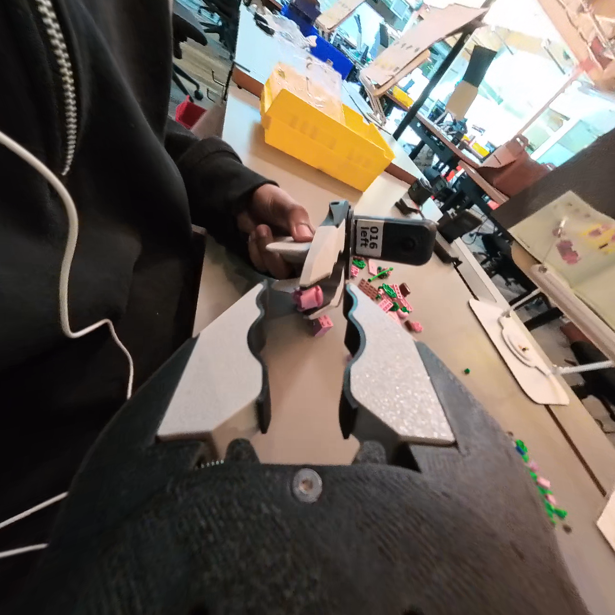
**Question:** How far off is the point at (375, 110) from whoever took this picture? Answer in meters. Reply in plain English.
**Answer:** The depth of the point at (375, 110) is 1.258m.

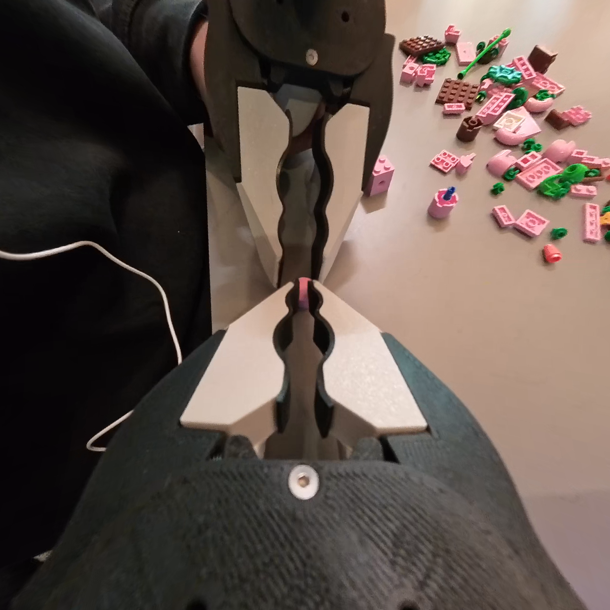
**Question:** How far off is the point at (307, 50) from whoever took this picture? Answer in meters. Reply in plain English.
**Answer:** The depth of the point at (307, 50) is 0.117m.

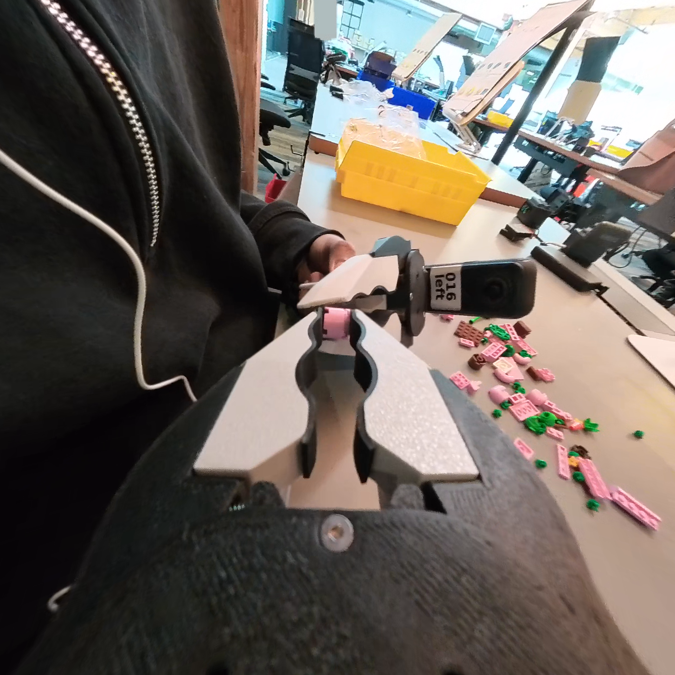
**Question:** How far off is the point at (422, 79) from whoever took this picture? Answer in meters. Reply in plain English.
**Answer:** The depth of the point at (422, 79) is 4.865m.

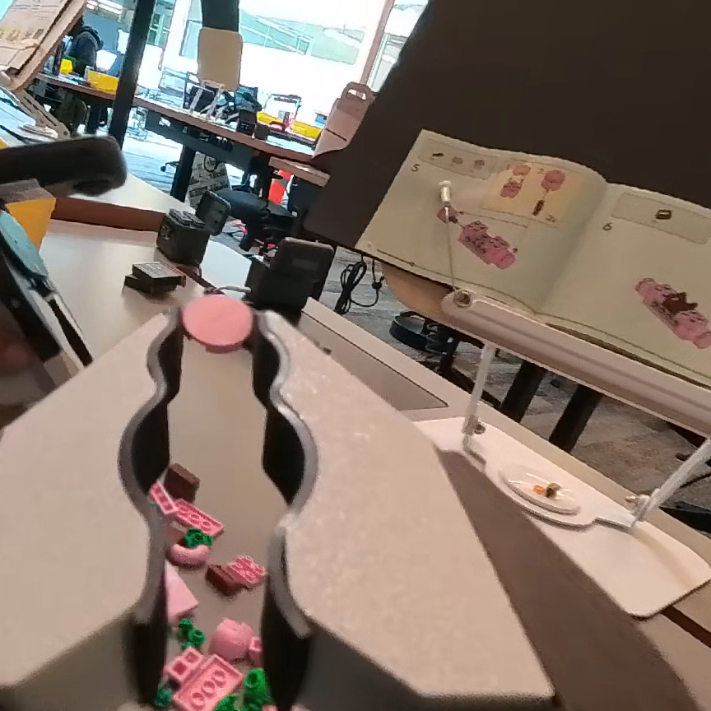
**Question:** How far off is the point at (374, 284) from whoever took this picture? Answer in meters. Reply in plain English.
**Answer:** The depth of the point at (374, 284) is 3.731m.

